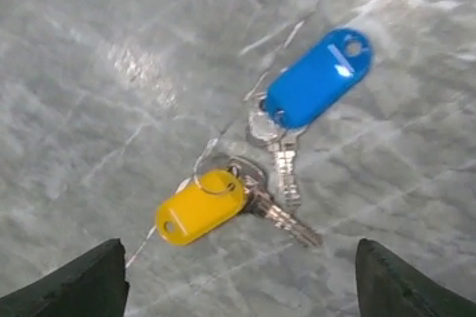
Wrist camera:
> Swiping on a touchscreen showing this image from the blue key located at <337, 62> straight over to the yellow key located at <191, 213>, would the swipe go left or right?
Left.
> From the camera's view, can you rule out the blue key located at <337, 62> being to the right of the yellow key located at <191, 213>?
No.
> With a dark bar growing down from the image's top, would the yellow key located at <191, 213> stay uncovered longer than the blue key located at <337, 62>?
Yes.
